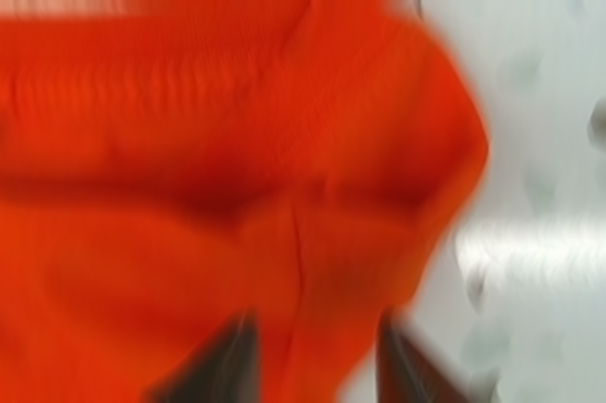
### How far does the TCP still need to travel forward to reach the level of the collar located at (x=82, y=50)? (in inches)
3.2

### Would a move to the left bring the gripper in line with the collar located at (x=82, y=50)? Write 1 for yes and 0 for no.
1

